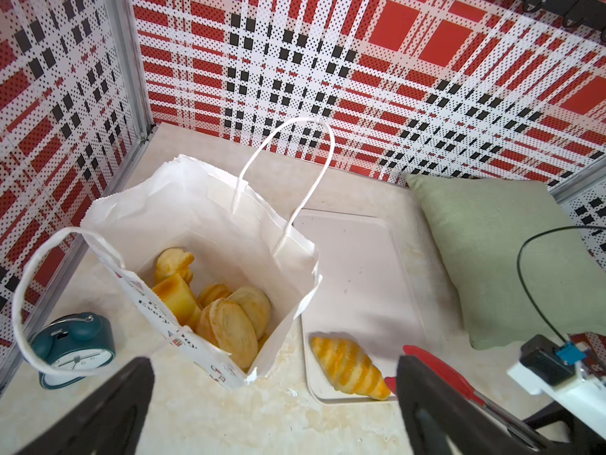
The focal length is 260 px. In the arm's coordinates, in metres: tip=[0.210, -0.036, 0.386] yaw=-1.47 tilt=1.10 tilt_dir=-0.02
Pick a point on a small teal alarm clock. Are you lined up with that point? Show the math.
Small teal alarm clock: at (75, 345)
Spot straight below the gripper: (217, 405)
Gap right in the picture ≈ -0.194 m
Gap up in the picture ≈ 0.058 m
Picture right, in the arm's axes = (cos(yaw), sin(yaw)) = (cos(-1.47), sin(-1.47)) = (0.101, -0.995)
Picture up, in the arm's axes = (-sin(yaw), cos(yaw)) = (0.995, 0.101)
Move = gap right · picture right + gap up · picture up = -0.194 · (0.101, -0.995) + 0.058 · (0.995, 0.101) = (0.038, 0.199) m
Target = tip + move = (0.210, -0.036) + (0.038, 0.199) = (0.248, 0.163) m
Distance to move = √(0.038² + 0.199²) = 0.203 m
Lined up (within 0.02 m)? 0.203 ≥ 0.02, so no
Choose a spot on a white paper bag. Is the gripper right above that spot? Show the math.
White paper bag: at (194, 207)
Spot straight below the gripper: (217, 405)
Gap right in the picture ≈ -0.067 m
Gap up in the picture ≈ 0.209 m
Picture right, in the arm's axes = (cos(yaw), sin(yaw)) = (cos(-1.47), sin(-1.47)) = (0.101, -0.995)
Picture up, in the arm's axes = (-sin(yaw), cos(yaw)) = (0.995, 0.101)
Move = gap right · picture right + gap up · picture up = -0.067 · (0.101, -0.995) + 0.209 · (0.995, 0.101) = (0.201, 0.088) m
Target = tip + move = (0.210, -0.036) + (0.201, 0.088) = (0.411, 0.052) m
Distance to move = √(0.201² + 0.088²) = 0.219 m
Lined up (within 0.02 m)? 0.219 ≥ 0.02, so no
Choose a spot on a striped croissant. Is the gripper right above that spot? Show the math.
Striped croissant: at (353, 375)
Spot straight below the gripper: (217, 405)
Gap right in the picture ≈ 0.213 m
Gap up in the picture ≈ 0.039 m
Picture right, in the arm's axes = (cos(yaw), sin(yaw)) = (cos(-1.47), sin(-1.47)) = (0.101, -0.995)
Picture up, in the arm's axes = (-sin(yaw), cos(yaw)) = (0.995, 0.101)
Move = gap right · picture right + gap up · picture up = 0.213 · (0.101, -0.995) + 0.039 · (0.995, 0.101) = (0.060, -0.208) m
Target = tip + move = (0.210, -0.036) + (0.060, -0.208) = (0.270, -0.244) m
Distance to move = √(0.060² + (-0.208)²) = 0.216 m
Lined up (within 0.02 m)? 0.216 ≥ 0.02, so no
